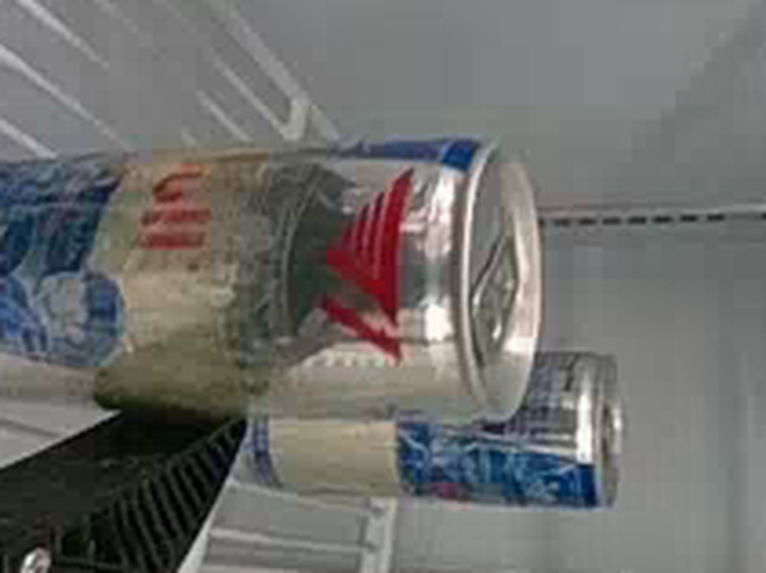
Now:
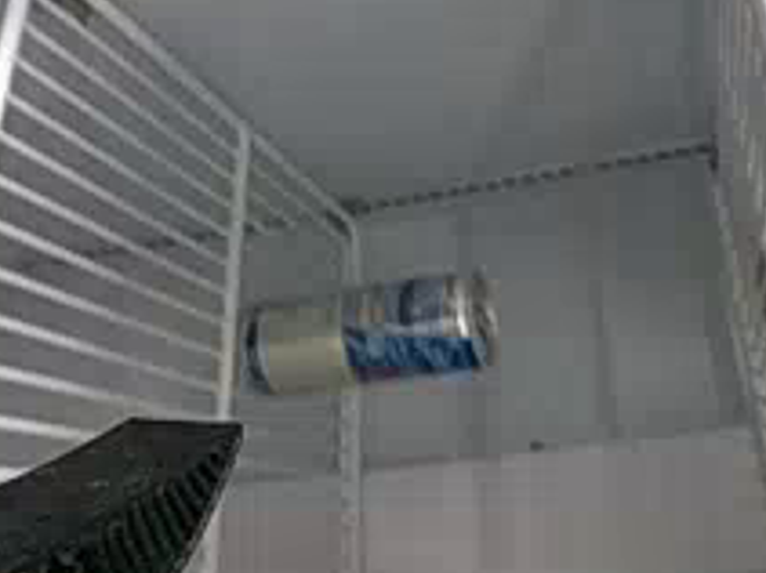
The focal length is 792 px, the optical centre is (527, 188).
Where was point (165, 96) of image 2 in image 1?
[197, 32]
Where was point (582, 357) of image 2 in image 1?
[706, 472]
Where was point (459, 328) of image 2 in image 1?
[577, 446]
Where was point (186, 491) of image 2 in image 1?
on the gripper
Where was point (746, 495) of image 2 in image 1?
out of view
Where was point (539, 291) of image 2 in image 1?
[656, 371]
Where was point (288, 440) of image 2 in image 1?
[301, 517]
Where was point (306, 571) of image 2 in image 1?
out of view
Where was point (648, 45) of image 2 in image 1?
out of view
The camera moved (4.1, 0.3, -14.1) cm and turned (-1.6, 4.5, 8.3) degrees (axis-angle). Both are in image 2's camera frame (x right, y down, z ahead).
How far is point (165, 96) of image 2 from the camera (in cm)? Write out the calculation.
Match in image 1: (197, 32)
Lens distortion: small
With the camera's turn undone = (197, 32) rotated by (1.6, -4.5, -8.3) degrees = (98, 59)
Parallax in x = 98 − 165 = -67 px
Pixels from centre = 98 − 527 = -429 px
Depth = (focal length × move right − pixels from centre × move ahead) / parallax = (792 × 4.1 − (-429) × (-14.1)) / (-67) = (3247.2 − 6048.9) / (-67) = -2801.7 / (-67) = 41.8 cm
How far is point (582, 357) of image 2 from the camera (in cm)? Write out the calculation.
Match in image 1: (706, 472)
Lens distortion: small
With the camera's turn undone = (706, 472) rotated by (1.6, -4.5, -8.3) degrees = (677, 419)
Parallax in x = 677 − 582 = 95 px
Pixels from centre = 677 − 527 = 150 px
Depth = (focal length × move right − pixels from centre × move ahead) / parallax = (792 × 4.1 − 150 × (-14.1)) / 95 = (3247.2 − (-2115)) / 95 = 5362.2 / 95 = 56.4 cm
